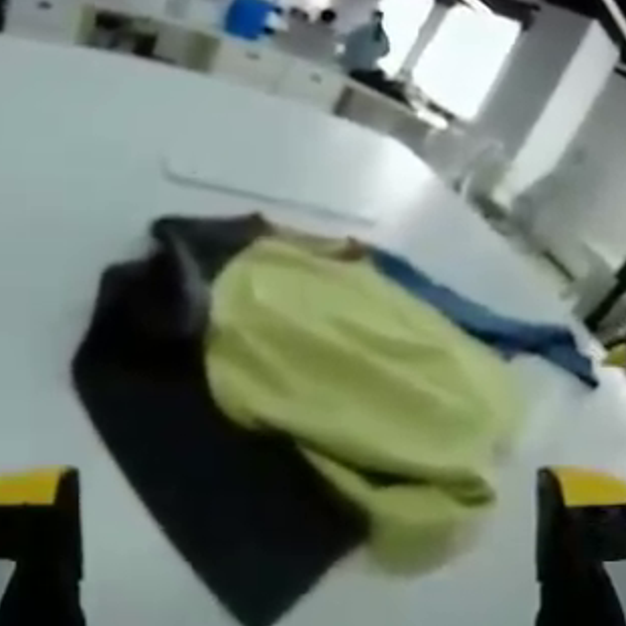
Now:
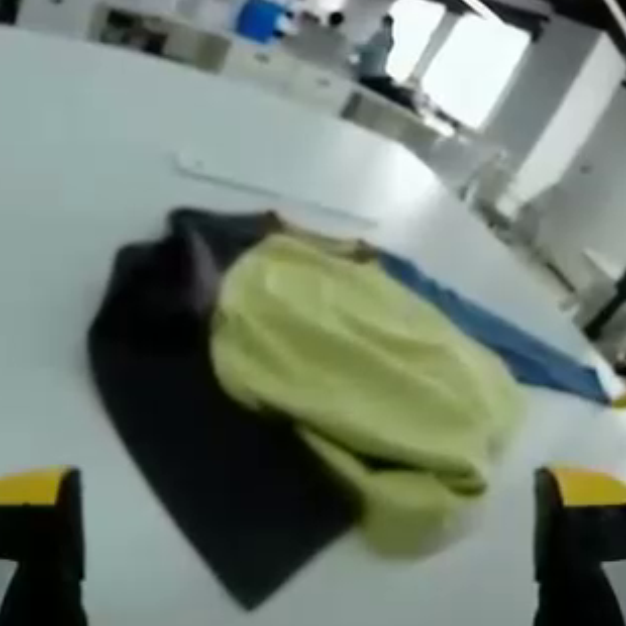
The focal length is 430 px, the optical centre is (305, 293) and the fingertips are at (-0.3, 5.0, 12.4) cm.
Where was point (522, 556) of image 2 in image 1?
[525, 558]
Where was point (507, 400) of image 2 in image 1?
[509, 400]
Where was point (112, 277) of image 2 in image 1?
[98, 297]
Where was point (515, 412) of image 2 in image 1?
[518, 411]
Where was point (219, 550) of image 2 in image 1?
[219, 573]
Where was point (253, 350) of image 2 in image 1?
[248, 365]
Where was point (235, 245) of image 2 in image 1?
[221, 252]
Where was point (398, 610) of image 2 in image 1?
out of view
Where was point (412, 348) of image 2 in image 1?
[411, 353]
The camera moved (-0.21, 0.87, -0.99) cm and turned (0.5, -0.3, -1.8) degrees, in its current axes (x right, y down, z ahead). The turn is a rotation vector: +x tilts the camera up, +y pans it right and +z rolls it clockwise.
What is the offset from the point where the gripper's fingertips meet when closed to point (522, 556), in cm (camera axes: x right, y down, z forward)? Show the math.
Match in image 1: (525, 558)
Lens distortion: too large to triangulate
Estimated depth ≈ 23.6 cm
Right of the camera ≈ 15.5 cm
Down from the camera ≈ 18.8 cm
Offset = (right, down, depth) - fingertips = (15.5, 18.8, 23.6) - (-0.3, 5.0, 12.4) = (15.8, 13.8, 11.2) cm
Between the fingers? no
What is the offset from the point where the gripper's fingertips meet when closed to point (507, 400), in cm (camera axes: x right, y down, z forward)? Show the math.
Match in image 1: (509, 400)
Lens distortion: too large to triangulate
Estimated depth ≈ 30.3 cm
Right of the camera ≈ 15.9 cm
Down from the camera ≈ 8.4 cm
Offset = (right, down, depth) - fingertips = (15.9, 8.4, 30.3) - (-0.3, 5.0, 12.4) = (16.2, 3.4, 17.9) cm
Between the fingers? no
